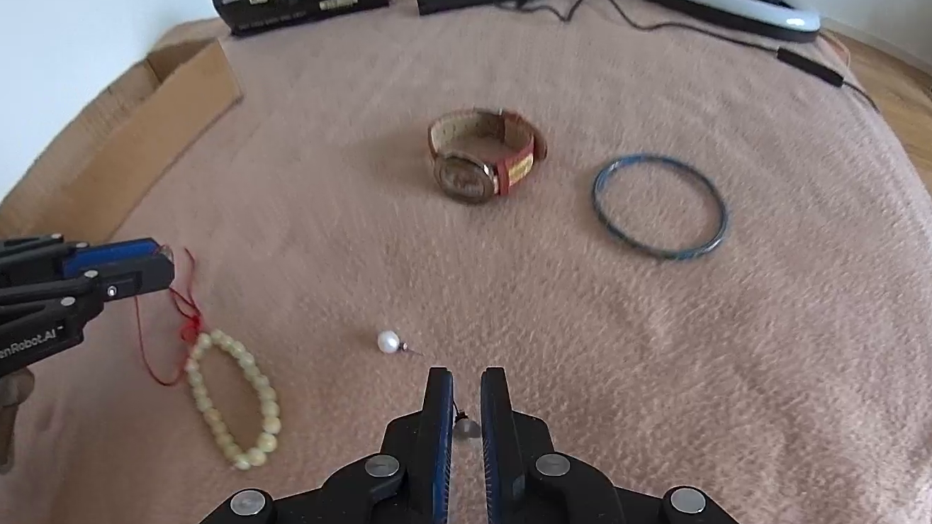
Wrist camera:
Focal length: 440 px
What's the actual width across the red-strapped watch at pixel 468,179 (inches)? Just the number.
2.3
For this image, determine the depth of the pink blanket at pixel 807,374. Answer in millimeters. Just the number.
136
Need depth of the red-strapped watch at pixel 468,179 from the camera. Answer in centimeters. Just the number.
20.8
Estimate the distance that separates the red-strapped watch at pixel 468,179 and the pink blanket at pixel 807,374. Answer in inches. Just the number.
7.1
